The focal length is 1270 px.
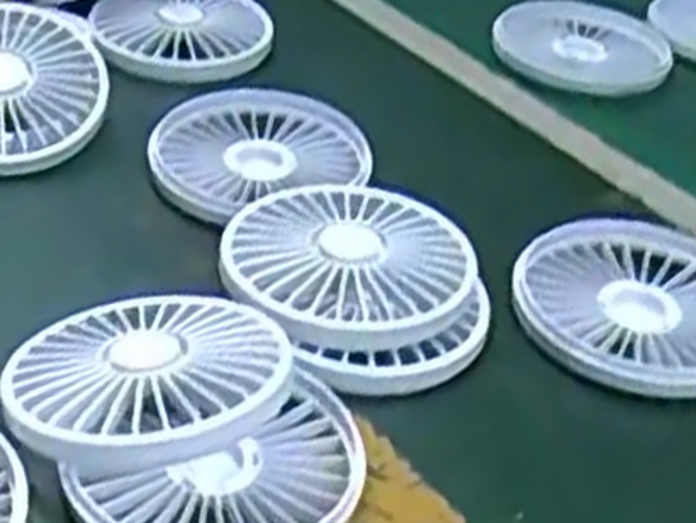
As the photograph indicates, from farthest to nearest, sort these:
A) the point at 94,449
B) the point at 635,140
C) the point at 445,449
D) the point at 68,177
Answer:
1. the point at 635,140
2. the point at 68,177
3. the point at 445,449
4. the point at 94,449

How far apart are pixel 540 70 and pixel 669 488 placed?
0.30 meters

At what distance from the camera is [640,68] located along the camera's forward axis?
66.4 centimetres

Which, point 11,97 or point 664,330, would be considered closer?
point 664,330

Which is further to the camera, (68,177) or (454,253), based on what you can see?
(68,177)

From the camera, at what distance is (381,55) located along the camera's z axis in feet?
2.70

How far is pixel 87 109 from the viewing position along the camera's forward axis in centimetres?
53.4

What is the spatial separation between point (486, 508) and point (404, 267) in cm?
9.5

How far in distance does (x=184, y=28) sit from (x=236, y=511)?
31.0cm

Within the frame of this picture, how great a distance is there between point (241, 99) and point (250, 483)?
0.742 feet

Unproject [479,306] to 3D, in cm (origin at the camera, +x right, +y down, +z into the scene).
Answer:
(4.6, 1.6, 45.5)

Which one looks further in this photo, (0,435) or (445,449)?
(445,449)

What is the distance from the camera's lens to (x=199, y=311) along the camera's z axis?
0.41 metres

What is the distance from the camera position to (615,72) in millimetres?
662

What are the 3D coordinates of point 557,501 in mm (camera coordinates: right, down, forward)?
(63, 73, 395)

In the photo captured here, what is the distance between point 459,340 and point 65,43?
0.745 ft

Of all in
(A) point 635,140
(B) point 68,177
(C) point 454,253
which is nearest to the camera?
(C) point 454,253

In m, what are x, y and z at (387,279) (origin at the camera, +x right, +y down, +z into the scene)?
(0.014, 0.006, 0.441)

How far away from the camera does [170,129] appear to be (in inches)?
20.92

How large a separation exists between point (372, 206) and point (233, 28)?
0.19 metres

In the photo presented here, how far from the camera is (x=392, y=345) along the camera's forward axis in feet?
1.39

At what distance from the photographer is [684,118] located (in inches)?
24.82

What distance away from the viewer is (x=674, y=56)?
0.67 meters
